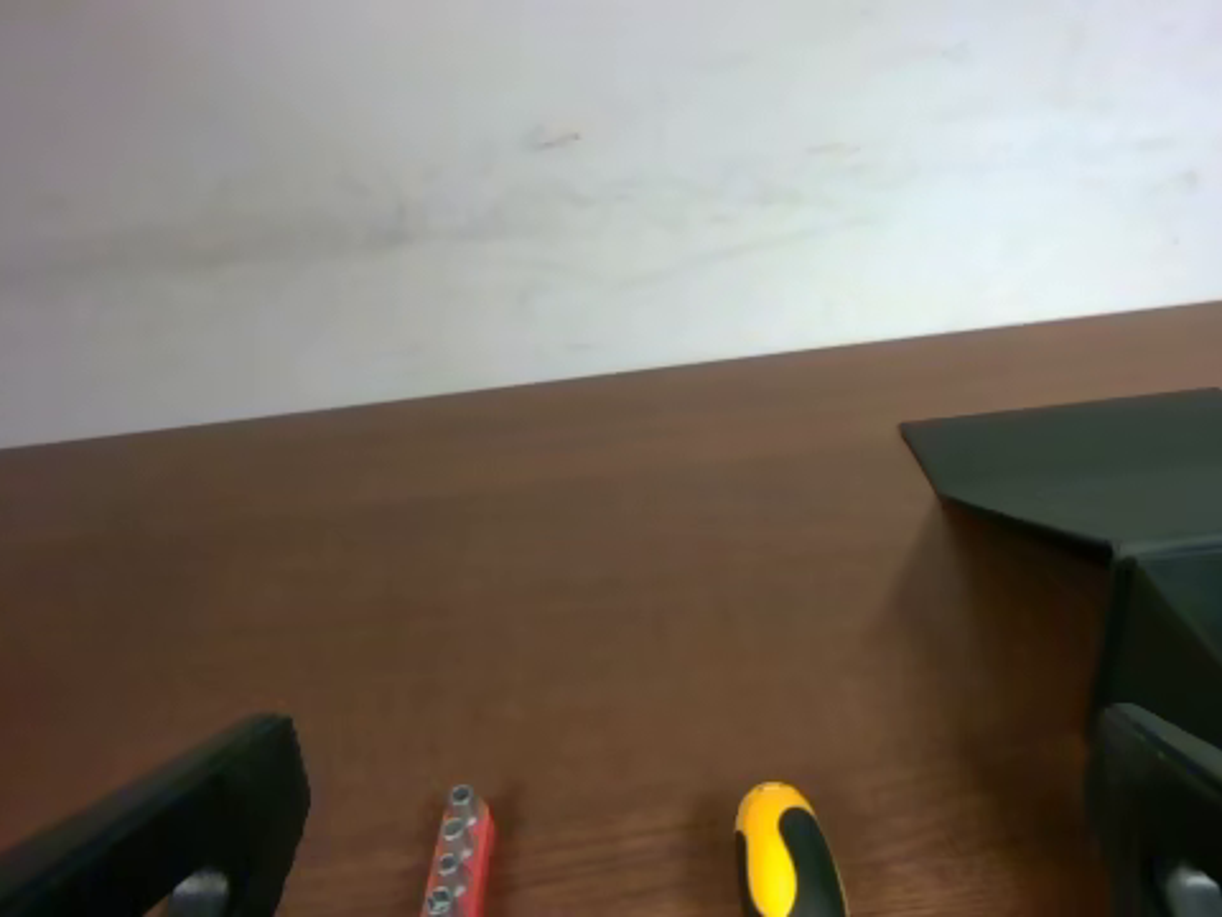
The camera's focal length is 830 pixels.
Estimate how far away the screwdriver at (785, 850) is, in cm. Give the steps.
True span: about 2.7 cm
Edges: (738, 856), (829, 846)
Apparent span = sqrt((829 - 738)^2 + (856 - 846)^2) = 92 px
Depth = focal length * true span / apparent span = 830 * 2.7 / 92 = 24.4 cm
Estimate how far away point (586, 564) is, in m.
0.43
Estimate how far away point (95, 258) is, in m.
0.57
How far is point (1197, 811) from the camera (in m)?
0.07
